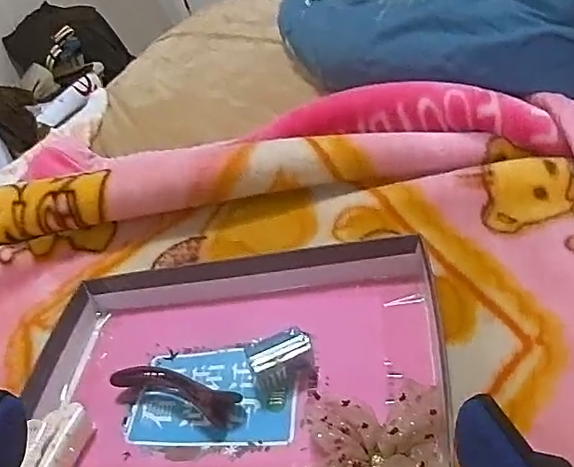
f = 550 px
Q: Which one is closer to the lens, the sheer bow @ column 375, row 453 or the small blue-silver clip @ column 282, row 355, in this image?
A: sheer bow
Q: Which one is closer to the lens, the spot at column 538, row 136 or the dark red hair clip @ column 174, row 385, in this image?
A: dark red hair clip @ column 174, row 385
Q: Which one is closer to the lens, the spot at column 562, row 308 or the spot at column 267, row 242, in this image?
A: spot at column 562, row 308
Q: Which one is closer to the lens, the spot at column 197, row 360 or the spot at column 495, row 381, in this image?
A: spot at column 495, row 381
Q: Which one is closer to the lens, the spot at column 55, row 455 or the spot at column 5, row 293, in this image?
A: spot at column 55, row 455
